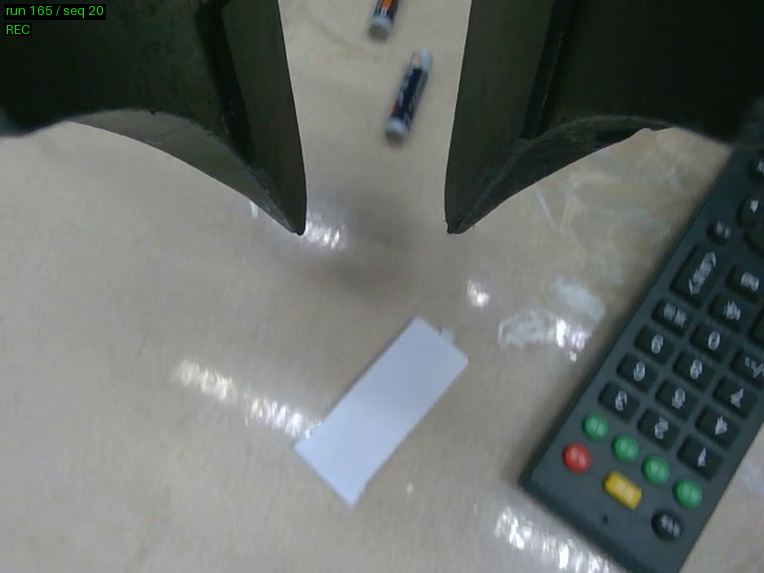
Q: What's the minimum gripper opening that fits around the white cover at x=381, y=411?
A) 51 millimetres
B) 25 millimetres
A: B
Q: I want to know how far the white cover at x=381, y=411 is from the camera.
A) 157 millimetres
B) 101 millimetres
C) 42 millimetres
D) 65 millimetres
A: A
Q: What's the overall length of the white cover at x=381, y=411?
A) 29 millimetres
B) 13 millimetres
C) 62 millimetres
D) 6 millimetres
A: C
